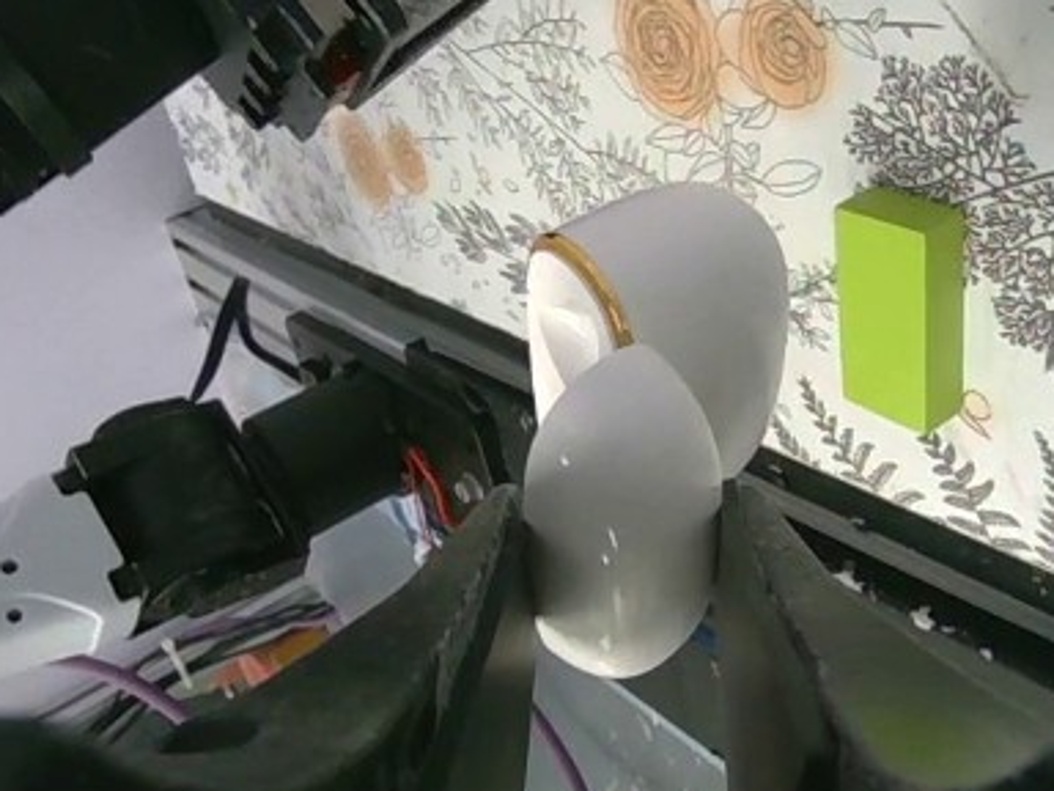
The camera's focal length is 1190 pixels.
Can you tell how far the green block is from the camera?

24.4 centimeters

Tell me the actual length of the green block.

5.2 centimeters

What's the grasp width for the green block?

2.7 centimeters

